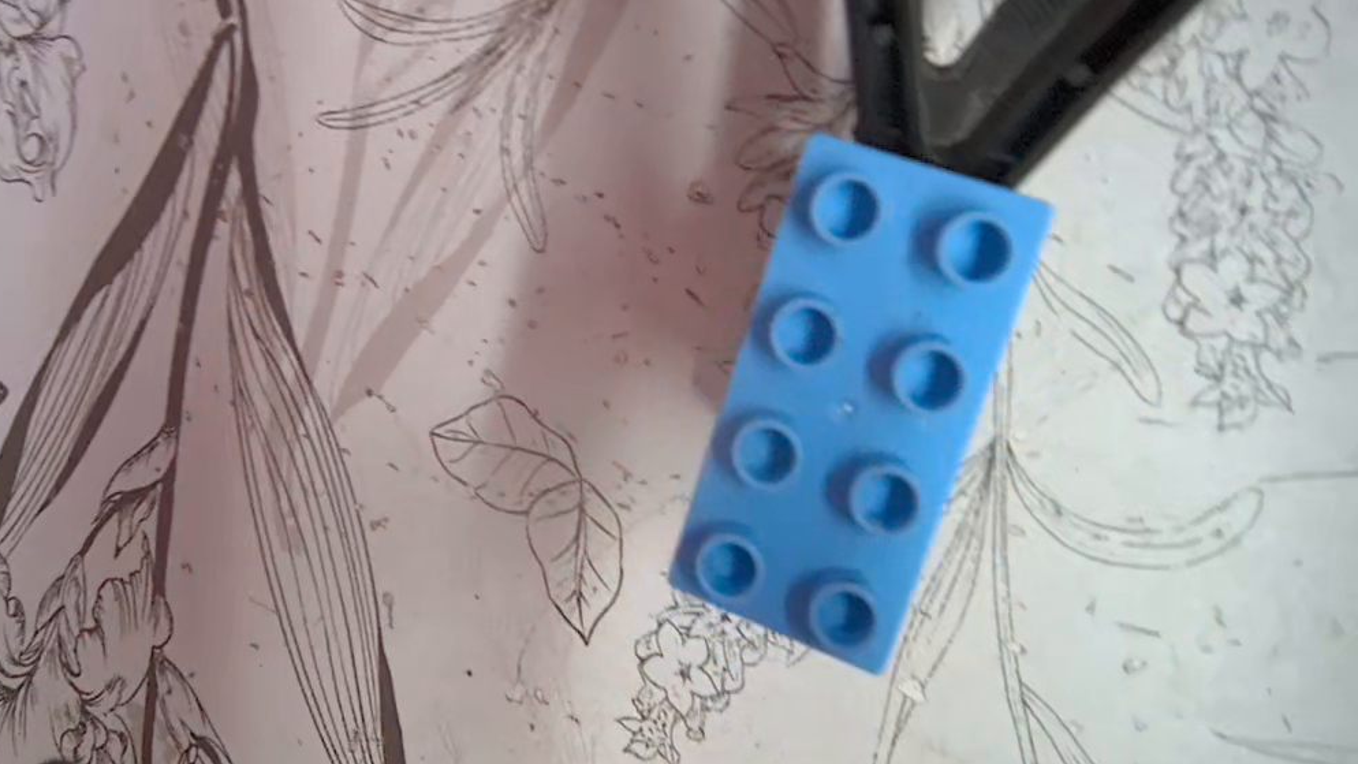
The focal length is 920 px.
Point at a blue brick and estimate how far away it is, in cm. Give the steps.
Location: (857, 407)
Edge pixels: (784, 634), (934, 168)
Apparent size = √((934 − 784)² + (634 − 168)²) = 490 px
Actual size ≈ 6.0 cm
Depth = focal length × actual size / apparent size = 920 × 6.0 / 490 = 11.3 cm
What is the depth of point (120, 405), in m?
0.281
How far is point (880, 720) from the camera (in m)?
0.221
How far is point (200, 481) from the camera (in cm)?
27.4
